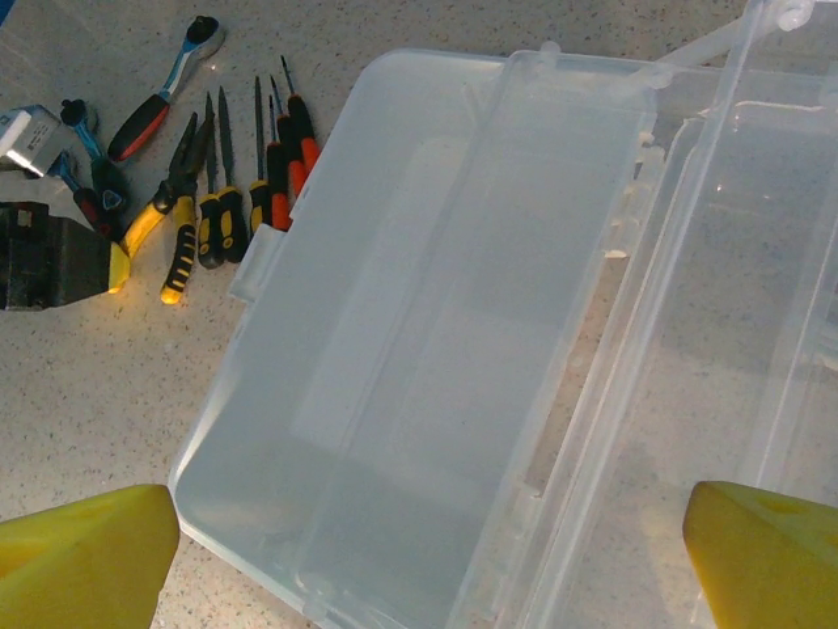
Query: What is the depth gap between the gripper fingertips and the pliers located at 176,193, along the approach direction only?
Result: 32.7 cm
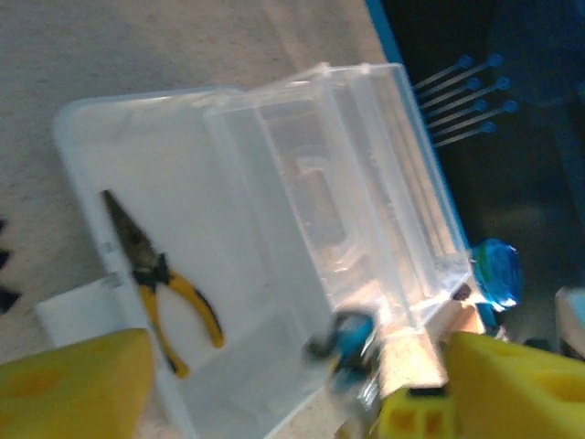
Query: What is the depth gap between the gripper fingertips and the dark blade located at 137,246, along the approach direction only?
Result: 17.4 cm
